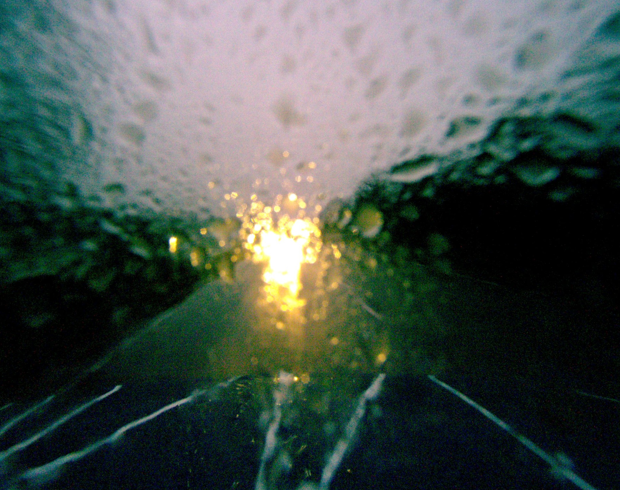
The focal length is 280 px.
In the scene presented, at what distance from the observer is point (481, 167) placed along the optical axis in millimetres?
16742

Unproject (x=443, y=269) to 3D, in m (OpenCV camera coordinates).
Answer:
(5.09, 0.94, 11.36)

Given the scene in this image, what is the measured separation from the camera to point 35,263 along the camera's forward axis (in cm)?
3975

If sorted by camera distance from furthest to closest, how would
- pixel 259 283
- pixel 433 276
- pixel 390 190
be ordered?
pixel 390 190 → pixel 433 276 → pixel 259 283

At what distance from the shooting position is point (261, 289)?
316 inches

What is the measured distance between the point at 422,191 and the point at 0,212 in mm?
25180

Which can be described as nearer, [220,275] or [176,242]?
[220,275]

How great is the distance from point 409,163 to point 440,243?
33.2 ft

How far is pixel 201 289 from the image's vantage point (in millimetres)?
8446

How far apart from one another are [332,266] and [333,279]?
10.5 feet

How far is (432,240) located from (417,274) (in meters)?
10.1

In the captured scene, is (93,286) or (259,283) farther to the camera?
(93,286)

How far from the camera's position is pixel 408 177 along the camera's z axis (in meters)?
24.4

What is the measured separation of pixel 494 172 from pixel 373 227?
18932 millimetres

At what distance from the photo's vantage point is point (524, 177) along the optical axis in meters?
13.1

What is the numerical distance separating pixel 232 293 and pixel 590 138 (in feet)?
45.0

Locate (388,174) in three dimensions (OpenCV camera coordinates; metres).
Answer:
(10.29, -9.42, 38.12)

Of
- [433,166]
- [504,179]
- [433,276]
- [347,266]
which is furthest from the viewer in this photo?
[433,166]

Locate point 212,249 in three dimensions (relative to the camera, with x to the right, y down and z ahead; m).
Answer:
(-23.83, 1.03, 67.25)

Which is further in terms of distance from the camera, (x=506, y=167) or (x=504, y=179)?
(x=504, y=179)

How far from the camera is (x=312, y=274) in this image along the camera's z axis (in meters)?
10.4

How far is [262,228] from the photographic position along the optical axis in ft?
178

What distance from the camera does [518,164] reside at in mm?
13831
